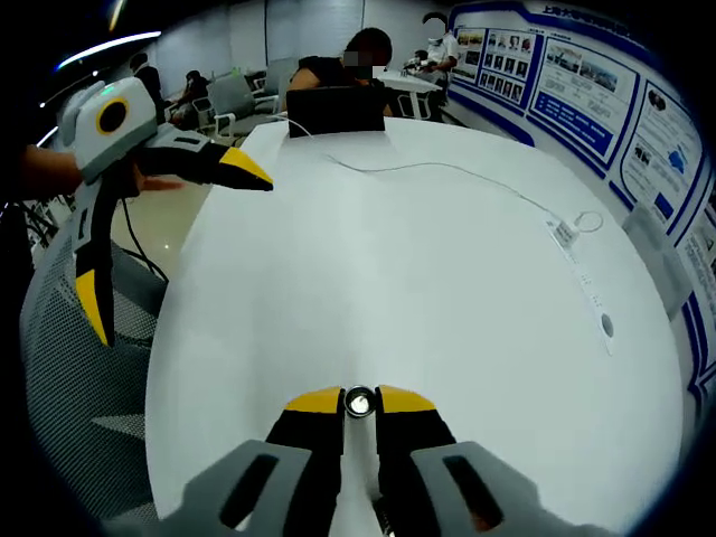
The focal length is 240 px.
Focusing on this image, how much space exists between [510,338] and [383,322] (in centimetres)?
13.3

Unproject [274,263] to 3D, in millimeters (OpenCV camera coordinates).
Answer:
(-92, -14, 236)

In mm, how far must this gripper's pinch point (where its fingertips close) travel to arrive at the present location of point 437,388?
79

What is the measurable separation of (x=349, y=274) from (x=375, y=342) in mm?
74

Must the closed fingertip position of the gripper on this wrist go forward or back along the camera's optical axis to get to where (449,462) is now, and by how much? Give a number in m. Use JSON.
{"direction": "back", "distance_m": 0.079}

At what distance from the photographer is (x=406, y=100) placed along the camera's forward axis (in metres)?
1.675

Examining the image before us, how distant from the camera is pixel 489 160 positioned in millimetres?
450

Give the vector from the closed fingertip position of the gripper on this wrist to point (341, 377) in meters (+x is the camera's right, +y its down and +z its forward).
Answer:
(-0.020, 0.018, 0.049)

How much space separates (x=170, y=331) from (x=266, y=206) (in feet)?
0.666

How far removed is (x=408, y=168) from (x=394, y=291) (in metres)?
0.256

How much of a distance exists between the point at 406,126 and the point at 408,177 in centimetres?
29.3

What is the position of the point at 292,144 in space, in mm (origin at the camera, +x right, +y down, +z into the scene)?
(-146, -275, 421)

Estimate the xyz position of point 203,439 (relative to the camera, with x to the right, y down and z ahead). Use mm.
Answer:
(-133, 135, 126)

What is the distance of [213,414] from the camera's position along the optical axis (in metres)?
0.141

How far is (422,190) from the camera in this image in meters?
0.332

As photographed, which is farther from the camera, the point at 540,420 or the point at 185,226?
the point at 185,226

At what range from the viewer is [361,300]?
0.217m

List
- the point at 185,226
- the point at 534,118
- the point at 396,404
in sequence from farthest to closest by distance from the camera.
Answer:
the point at 534,118, the point at 185,226, the point at 396,404

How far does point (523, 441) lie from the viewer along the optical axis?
0.442 ft

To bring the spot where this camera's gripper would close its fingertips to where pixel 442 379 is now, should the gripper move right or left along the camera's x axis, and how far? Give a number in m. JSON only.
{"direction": "right", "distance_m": 0.063}

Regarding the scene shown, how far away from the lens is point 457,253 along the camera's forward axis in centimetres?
25.9

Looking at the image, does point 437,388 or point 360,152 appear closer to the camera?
point 437,388

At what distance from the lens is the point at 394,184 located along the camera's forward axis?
1.106 feet

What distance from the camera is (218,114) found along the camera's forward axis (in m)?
1.345

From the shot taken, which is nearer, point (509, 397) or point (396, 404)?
point (396, 404)

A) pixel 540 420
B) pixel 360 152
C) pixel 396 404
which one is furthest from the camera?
pixel 360 152

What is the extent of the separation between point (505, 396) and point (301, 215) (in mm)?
301
